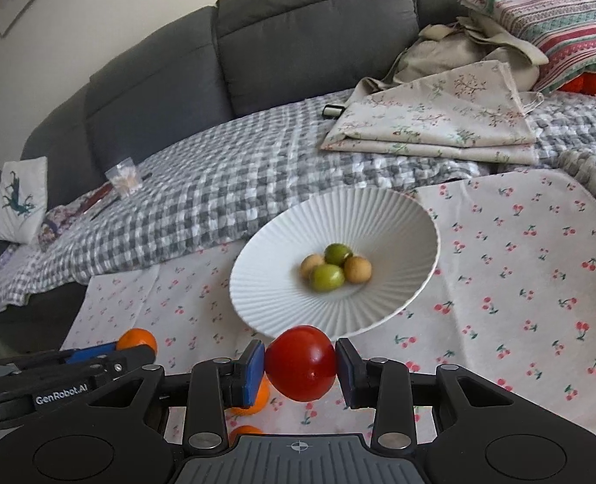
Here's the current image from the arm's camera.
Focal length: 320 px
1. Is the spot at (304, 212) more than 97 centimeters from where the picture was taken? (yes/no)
no
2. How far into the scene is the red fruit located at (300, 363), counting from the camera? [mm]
123 millimeters
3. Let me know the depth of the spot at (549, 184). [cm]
29.0 centimeters
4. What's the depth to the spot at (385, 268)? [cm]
31.0 centimeters
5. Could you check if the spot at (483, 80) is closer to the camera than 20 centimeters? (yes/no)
no
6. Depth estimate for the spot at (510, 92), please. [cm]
38.9 centimeters
